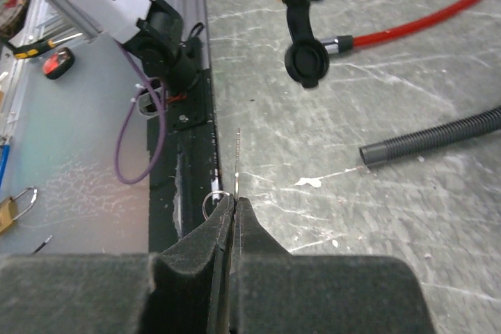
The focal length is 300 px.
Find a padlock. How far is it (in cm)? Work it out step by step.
Pixel: (7, 210)
Edge pixels: (4, 200), (19, 217)
Apparent size = sqrt((19 - 4)**2 + (217 - 200)**2) = 23 px
Actual size ~ 4.5 cm
Distance from the camera = focal length * actual size / apparent size = 300 * 4.5 / 23 = 58.7 cm
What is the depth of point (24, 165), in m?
0.626
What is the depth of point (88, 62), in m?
0.691
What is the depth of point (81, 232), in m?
0.498
